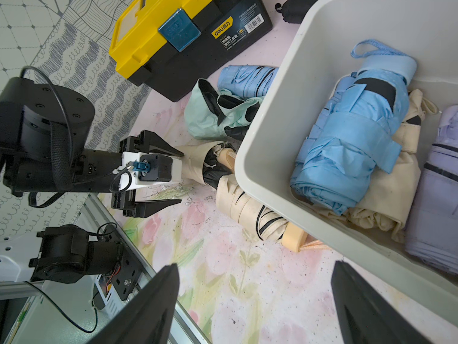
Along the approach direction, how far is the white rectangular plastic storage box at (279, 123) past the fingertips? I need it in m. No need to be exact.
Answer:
0.15 metres.
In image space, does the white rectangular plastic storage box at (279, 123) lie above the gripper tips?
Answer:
Yes.
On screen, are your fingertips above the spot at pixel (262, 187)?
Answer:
No.
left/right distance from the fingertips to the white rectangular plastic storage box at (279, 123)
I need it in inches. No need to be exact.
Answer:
Right 1 inch.
